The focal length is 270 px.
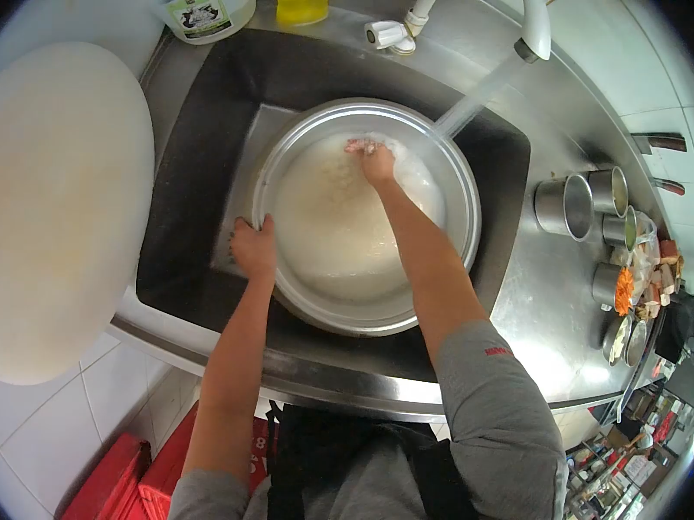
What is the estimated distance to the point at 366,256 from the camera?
23.38 inches

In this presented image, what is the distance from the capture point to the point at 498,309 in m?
0.425

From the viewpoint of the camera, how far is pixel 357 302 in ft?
1.994

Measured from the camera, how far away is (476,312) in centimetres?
27.6

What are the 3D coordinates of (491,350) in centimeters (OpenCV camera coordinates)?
(13.7, 8.3, 21.3)

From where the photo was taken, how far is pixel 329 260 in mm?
576

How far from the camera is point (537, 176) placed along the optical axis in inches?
15.70

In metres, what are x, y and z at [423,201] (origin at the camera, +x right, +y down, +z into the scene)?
(0.175, -0.134, 0.585)

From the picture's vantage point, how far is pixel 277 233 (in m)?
0.546

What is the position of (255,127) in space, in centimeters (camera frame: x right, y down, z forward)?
(-24.8, -37.3, 64.6)

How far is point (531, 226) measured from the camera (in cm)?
41.4

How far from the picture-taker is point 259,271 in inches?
15.70
